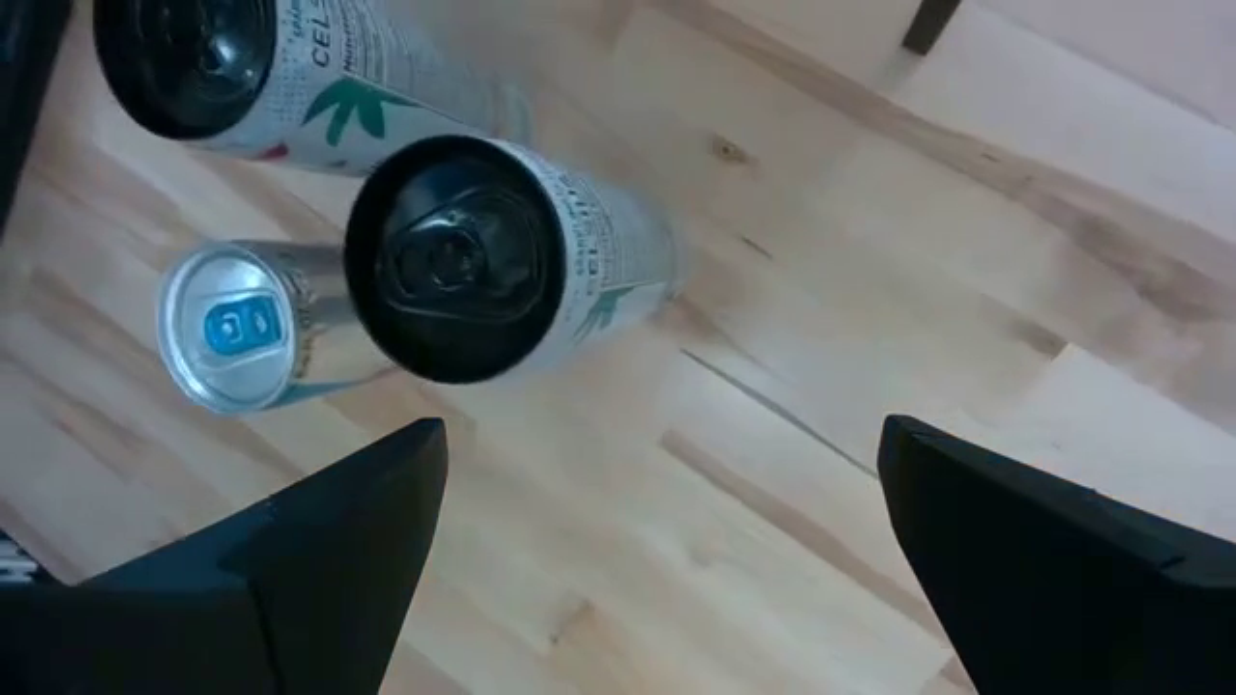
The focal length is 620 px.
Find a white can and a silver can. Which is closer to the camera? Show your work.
White can: at (302, 83), depth ≈ 15.3 cm
Silver can: at (267, 346), depth ≈ 18.3 cm
Depths: 15.3 < 18.3
Closer: white can
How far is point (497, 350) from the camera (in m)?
0.139
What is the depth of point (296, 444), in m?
0.353
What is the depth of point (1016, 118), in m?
0.236
